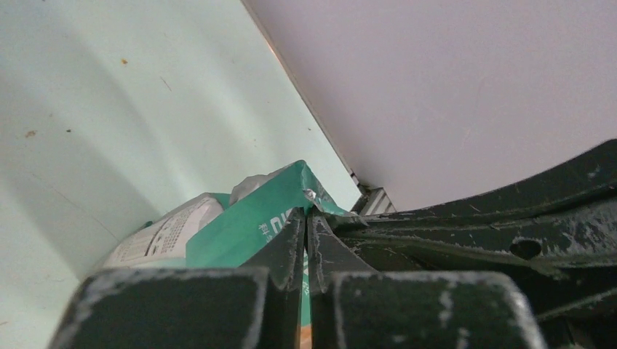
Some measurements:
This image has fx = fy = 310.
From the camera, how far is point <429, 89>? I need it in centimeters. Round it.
Point <429, 89> sits about 59 centimeters away.
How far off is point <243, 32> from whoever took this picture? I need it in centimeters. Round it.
About 60 centimeters from the camera.
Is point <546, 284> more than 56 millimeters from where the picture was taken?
Yes.
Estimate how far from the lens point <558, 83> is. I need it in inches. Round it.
I'd estimate 19 inches.
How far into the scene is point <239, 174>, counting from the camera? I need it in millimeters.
517 millimeters or so.
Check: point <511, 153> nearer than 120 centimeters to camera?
Yes.
